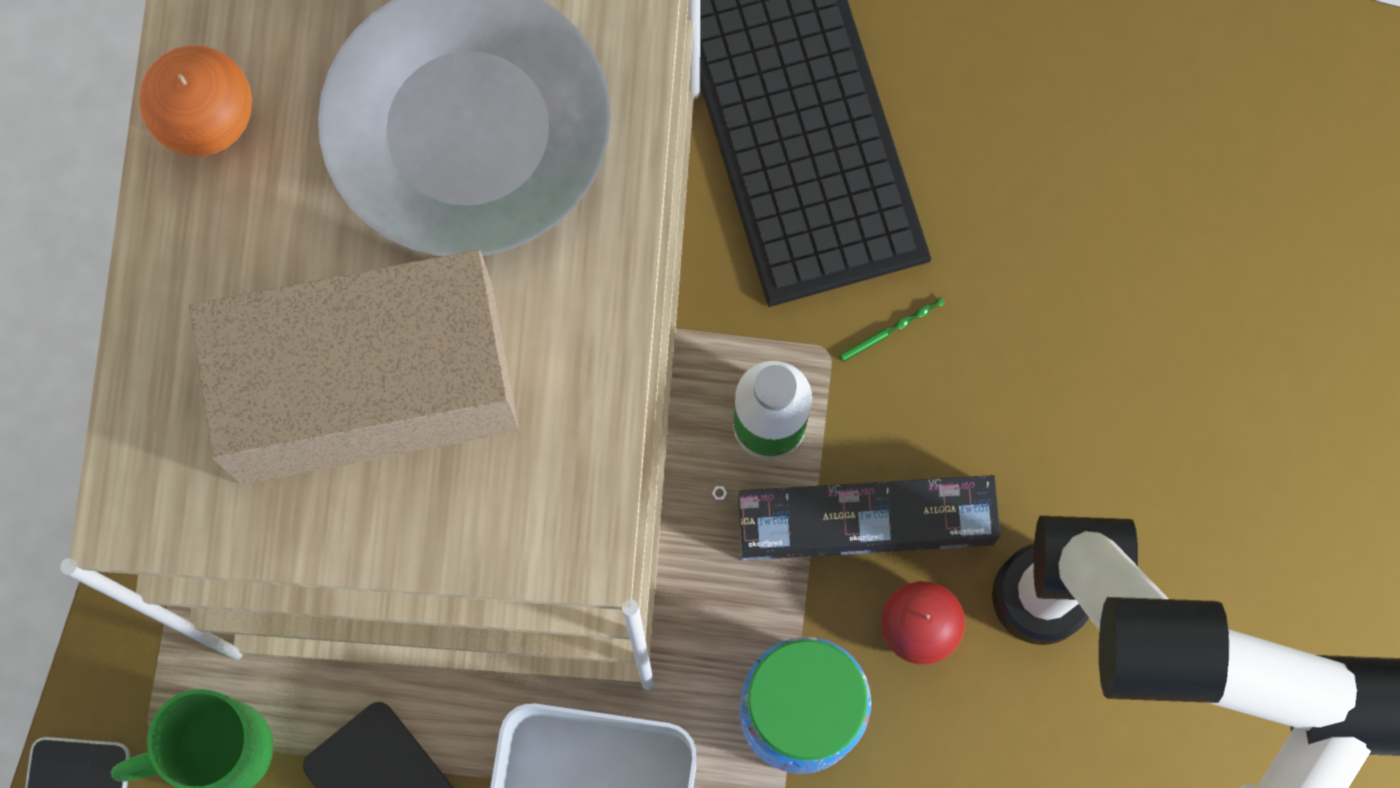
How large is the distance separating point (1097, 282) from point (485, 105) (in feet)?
2.052

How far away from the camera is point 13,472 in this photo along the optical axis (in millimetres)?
2383

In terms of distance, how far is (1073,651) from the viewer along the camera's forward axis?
5.398ft

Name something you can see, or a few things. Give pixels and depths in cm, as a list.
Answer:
- box [868, 517]: 162.3 cm
- jar [804, 705]: 152.4 cm

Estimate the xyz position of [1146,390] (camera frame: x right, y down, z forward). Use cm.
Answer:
(34.0, -0.3, 168.9)

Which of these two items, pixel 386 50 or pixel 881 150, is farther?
pixel 881 150

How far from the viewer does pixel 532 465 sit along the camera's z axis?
1216 millimetres

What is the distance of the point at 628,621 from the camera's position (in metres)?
1.226

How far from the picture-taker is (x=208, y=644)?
60.74 inches

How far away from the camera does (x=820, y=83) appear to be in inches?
67.90

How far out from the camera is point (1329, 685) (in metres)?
1.228

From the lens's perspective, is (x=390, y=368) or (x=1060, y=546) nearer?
(x=390, y=368)

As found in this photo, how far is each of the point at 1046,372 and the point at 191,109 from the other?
2.429 feet

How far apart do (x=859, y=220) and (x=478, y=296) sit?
0.601 m

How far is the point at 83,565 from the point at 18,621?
121.7 centimetres

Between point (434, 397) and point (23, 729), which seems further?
point (23, 729)

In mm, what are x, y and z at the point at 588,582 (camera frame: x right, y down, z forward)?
(-60, 102, 1202)

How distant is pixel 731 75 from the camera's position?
1.726m
